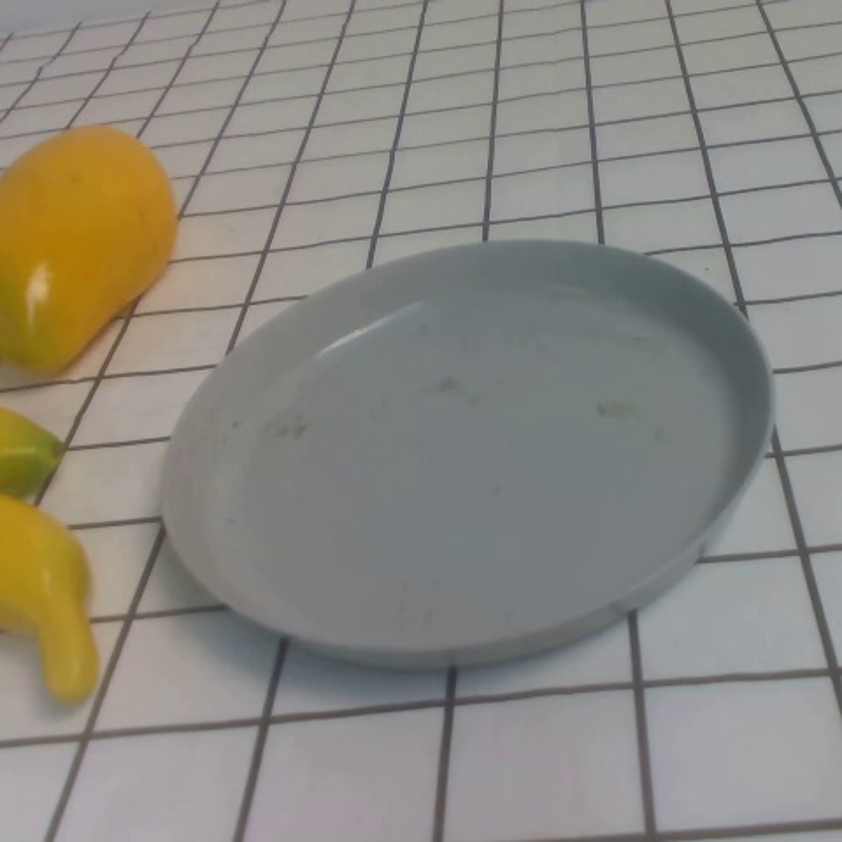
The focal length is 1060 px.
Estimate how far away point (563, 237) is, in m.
0.480
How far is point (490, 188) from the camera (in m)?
0.522
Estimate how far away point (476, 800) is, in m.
0.272
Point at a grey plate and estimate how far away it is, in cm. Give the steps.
Location: (474, 448)
Opposite edges: (159, 499), (774, 411)
Size in the image = √((774 - 159)² + (499 - 411)²) = 621 px
Physical size ≈ 19.7 cm
Distance = focal length · physical size / size in the image = 1060 · 19.7 / 621 = 33.6 cm
